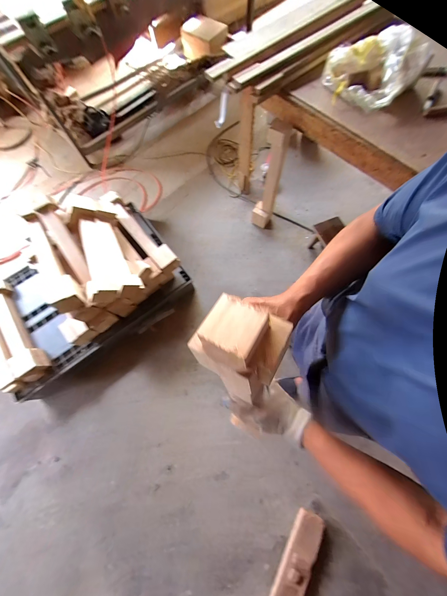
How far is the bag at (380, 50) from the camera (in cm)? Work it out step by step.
Endpoints: (322, 85), (429, 42)
Actual size ≈ 46.9 cm
Size in pixels = √((429 − 322)² + (85 − 42)²) = 115 px
Focal length ≈ 230 px
Depth = focal length × actual size ÷ size in pixels = 230 × 46.9 ÷ 115 = 93.8 cm
